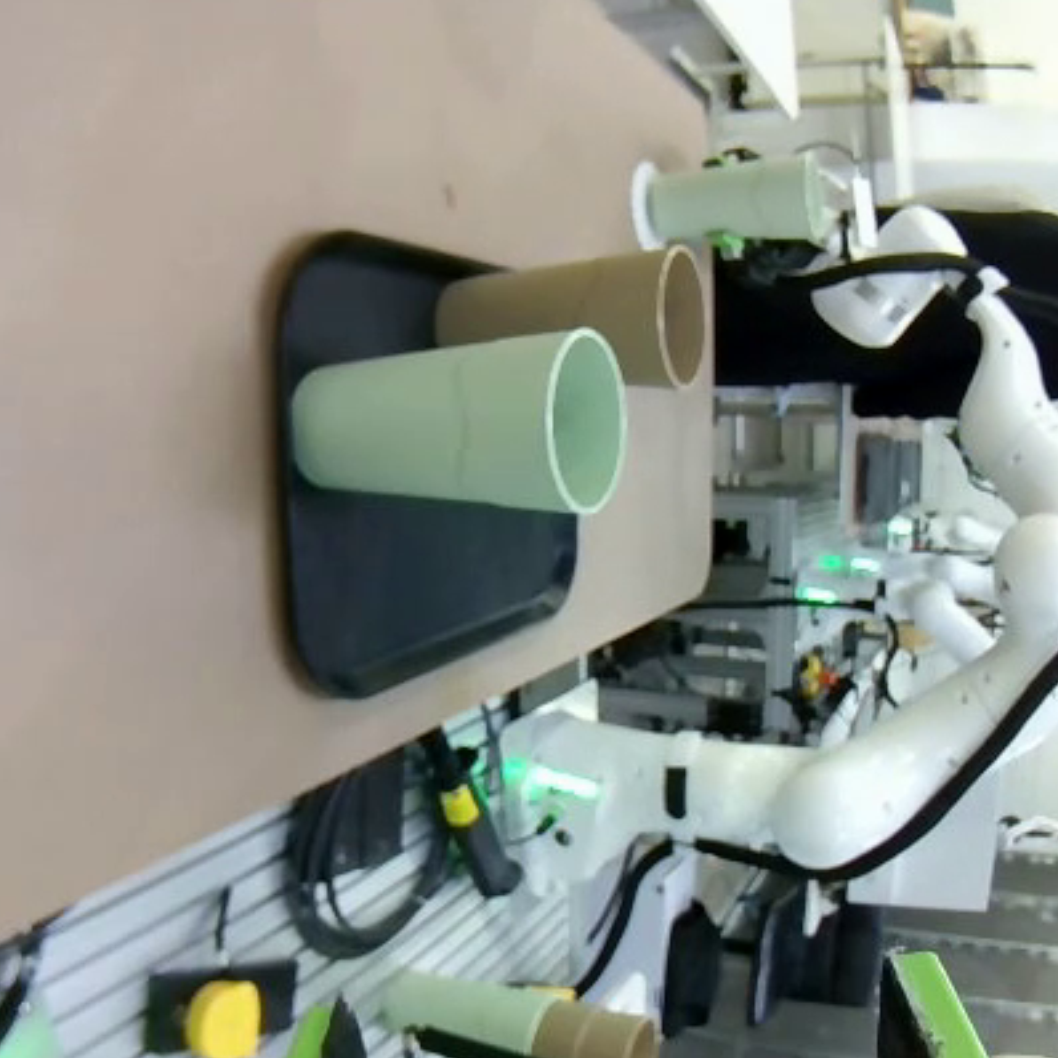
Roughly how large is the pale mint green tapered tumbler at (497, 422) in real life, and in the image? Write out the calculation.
Physical size: about 17.1 cm
Endpoints: (293, 422), (626, 422)
Apparent size = 626 - 293 = 333 px
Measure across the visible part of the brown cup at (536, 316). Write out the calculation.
Physical size: about 17.2 cm
Endpoints: (437, 316), (705, 316)
Apparent size = 705 - 437 = 268 px
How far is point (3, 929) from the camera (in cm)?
34.5
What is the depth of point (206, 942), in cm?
65.0
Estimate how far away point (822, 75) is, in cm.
359.2
